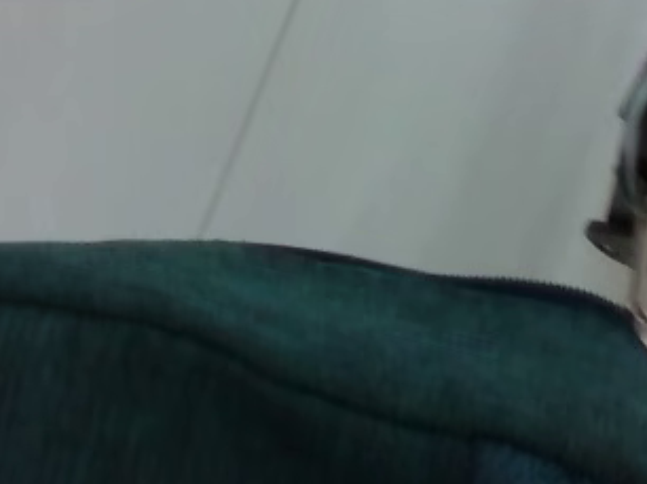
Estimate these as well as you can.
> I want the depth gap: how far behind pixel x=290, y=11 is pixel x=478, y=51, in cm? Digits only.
21.5
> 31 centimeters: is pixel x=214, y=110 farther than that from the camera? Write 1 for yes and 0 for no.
1
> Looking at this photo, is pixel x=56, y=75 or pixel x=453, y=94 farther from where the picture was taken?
pixel x=453, y=94
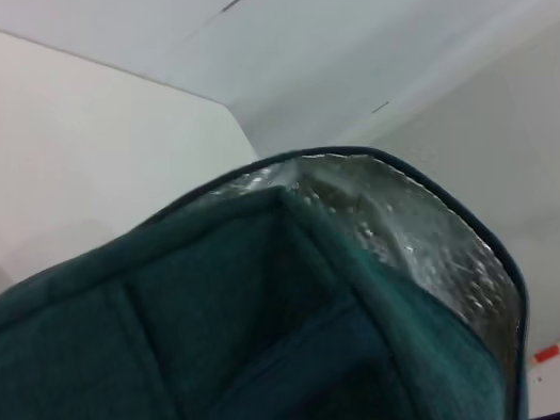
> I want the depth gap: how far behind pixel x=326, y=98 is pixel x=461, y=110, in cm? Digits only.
43.4
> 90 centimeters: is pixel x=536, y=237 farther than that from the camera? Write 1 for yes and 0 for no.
1
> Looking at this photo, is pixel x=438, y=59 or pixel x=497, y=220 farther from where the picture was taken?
pixel x=497, y=220
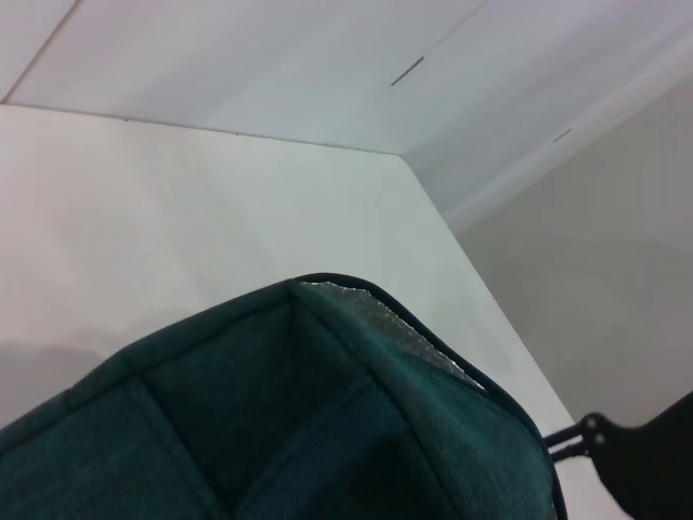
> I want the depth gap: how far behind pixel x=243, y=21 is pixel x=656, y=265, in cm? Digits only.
102.5
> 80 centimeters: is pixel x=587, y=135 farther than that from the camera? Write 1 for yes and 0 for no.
1
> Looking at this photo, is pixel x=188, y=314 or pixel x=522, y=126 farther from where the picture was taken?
pixel x=522, y=126
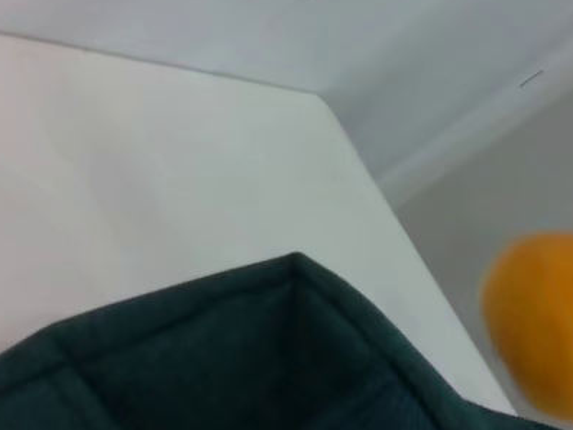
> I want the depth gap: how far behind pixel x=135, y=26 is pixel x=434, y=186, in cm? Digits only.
100.8
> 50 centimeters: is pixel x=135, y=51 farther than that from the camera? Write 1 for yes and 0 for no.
1
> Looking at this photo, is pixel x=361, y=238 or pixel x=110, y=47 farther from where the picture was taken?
pixel x=361, y=238
